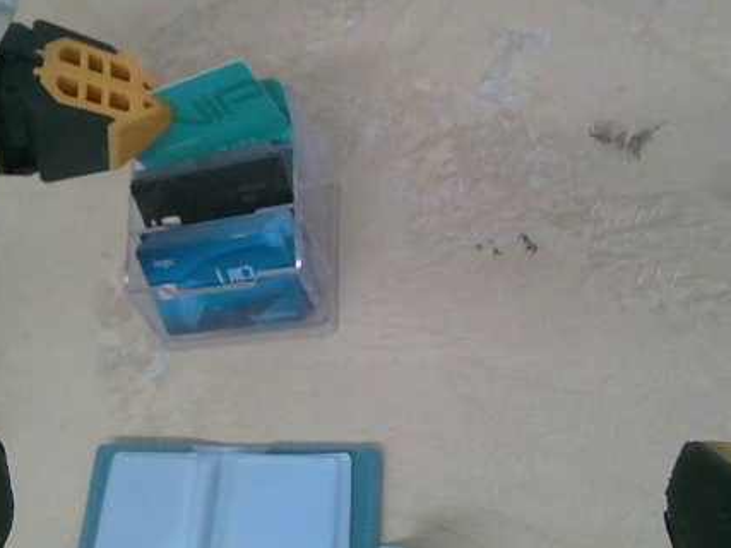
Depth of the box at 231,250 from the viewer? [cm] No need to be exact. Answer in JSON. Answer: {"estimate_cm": 35}
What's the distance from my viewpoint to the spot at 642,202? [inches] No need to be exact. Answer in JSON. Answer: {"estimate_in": 13}
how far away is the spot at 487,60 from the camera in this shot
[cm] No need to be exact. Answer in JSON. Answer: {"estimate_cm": 40}
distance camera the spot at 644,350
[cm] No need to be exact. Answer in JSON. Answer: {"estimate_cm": 31}
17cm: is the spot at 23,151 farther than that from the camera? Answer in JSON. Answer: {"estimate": true}
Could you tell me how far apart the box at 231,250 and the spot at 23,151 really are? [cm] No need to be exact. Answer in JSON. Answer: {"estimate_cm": 11}
